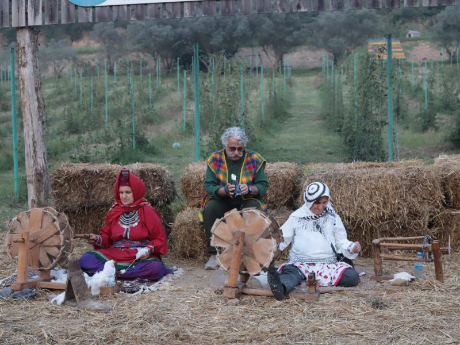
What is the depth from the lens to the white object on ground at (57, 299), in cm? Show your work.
Edge pixels: (49, 302), (65, 293)
True size across the line of sight ~ 15.6 cm
Apparent size = sqrt((65 - 49)**2 + (302 - 293)**2) = 18 px
Focal length ~ 600 px
Depth = focal length * true size / apparent size = 600 * 15.6 / 18 = 520.0 cm
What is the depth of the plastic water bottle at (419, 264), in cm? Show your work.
Edge pixels: (418, 251), (418, 278)
True size across the line of sight ~ 24.7 cm
Apparent size = 278 - 251 = 27 px
Depth = focal length * true size / apparent size = 600 * 24.7 / 27 = 548.9 cm
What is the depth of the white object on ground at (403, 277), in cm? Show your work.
Edge pixels: (393, 275), (414, 277)
True size across the line of sight ~ 19.3 cm
Apparent size = sqrt((414 - 393)**2 + (277 - 275)**2) = 21 px
Depth = focal length * true size / apparent size = 600 * 19.3 / 21 = 551.4 cm
